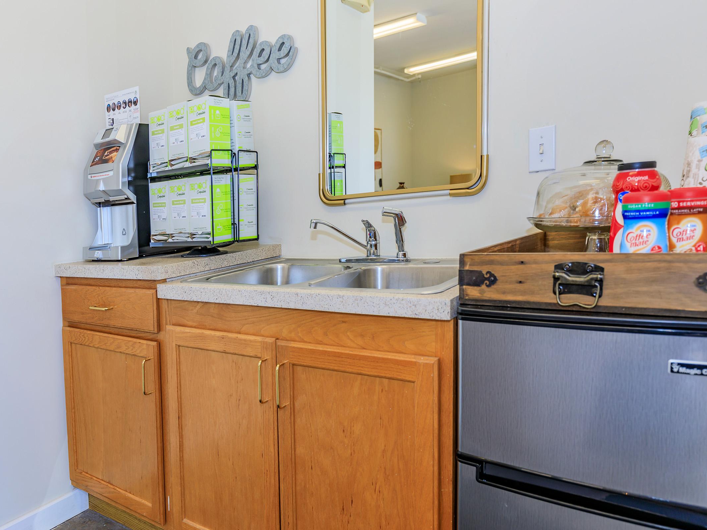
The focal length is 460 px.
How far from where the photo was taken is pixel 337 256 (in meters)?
1.81

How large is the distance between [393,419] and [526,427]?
28cm

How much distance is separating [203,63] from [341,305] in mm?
1595

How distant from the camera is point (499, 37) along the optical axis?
1.43m

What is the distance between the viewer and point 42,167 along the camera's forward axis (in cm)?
171

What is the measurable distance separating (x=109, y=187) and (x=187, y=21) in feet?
3.28

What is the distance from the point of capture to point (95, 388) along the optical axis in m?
1.63

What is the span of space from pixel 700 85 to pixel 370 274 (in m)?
1.01

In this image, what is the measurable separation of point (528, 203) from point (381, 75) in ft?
2.33

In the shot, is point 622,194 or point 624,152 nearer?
point 622,194

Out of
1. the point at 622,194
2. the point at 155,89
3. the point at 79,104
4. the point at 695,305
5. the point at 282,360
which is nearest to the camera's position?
the point at 695,305

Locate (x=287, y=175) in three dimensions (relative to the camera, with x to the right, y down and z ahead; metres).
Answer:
(-0.28, -0.38, 1.92)

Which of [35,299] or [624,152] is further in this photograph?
[35,299]

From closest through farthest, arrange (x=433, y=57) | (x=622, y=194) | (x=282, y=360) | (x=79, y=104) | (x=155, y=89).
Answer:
(x=622, y=194) < (x=282, y=360) < (x=433, y=57) < (x=79, y=104) < (x=155, y=89)

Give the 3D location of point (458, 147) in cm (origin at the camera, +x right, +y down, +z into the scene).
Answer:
(35, -39, 153)

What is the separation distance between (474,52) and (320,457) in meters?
1.29

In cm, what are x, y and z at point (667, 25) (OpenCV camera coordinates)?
(81, -62, 120)

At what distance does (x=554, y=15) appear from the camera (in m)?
1.35

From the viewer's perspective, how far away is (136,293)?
1467 mm

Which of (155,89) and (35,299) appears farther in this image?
(155,89)

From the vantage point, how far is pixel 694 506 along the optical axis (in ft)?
2.47

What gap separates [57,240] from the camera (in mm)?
1760

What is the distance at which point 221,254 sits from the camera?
1.65 meters
